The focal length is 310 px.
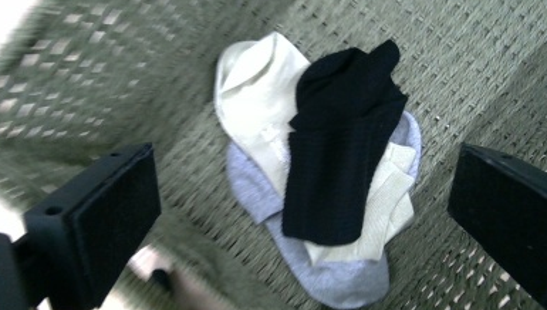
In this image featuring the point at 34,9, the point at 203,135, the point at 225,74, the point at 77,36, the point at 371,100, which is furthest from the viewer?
the point at 203,135

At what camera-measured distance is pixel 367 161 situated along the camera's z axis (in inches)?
7.37

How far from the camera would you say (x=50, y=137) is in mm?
185

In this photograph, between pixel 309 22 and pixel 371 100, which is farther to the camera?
pixel 309 22

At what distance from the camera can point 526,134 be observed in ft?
0.75

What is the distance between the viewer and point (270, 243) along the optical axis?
9.44 inches

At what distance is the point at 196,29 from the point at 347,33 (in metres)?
0.12

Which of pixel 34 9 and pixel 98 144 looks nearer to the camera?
pixel 34 9

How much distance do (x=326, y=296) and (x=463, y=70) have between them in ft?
0.65

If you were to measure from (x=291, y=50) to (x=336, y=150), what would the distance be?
0.295 ft

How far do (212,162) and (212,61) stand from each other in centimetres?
7.8

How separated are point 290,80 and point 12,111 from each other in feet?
0.53

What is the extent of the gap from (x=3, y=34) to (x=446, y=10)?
27.0 cm

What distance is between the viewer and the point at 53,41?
14.4cm

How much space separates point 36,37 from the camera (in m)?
0.14

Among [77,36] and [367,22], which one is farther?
[367,22]

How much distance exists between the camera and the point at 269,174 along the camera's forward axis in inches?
8.27

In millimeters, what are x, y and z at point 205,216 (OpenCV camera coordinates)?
(-53, 48, 242)

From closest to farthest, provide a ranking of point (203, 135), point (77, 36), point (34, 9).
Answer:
point (34, 9) < point (77, 36) < point (203, 135)

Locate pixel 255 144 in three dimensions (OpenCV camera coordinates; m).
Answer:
(-0.013, -0.007, 0.215)

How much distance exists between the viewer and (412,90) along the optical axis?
233mm

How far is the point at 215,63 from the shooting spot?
0.24 meters

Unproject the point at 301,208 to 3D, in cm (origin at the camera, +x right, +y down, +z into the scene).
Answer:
(1.8, 3.3, 19.1)
